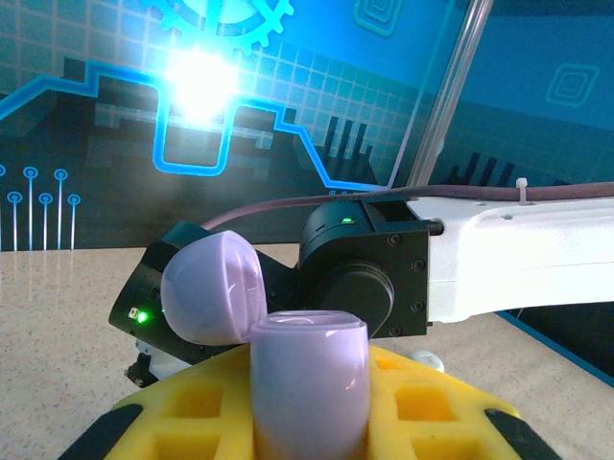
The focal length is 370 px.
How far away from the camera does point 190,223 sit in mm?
218

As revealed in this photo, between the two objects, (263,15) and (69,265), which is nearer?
(69,265)

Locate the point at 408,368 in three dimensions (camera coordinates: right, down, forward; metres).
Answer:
(0.020, 0.028, 0.074)

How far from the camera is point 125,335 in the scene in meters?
0.455

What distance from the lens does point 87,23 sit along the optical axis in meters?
0.504

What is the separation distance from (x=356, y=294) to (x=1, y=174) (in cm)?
58.4

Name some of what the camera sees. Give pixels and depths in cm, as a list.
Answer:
- green light (141,315): 19.2 cm
- case (309,383): 5.6 cm

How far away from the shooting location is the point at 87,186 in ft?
1.918

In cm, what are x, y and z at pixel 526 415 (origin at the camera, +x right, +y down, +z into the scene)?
(30.0, 25.5, 50.5)

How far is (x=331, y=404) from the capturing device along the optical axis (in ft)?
0.183

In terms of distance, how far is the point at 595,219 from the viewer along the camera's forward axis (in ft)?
0.582

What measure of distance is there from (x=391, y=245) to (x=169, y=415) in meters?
0.128

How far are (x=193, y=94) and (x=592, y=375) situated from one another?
2.756 feet

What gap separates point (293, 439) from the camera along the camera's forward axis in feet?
0.186

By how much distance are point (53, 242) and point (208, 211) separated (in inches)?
10.14

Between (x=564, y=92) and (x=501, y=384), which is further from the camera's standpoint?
(x=564, y=92)

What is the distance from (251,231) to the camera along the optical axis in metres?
0.793

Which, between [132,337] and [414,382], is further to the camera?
[132,337]
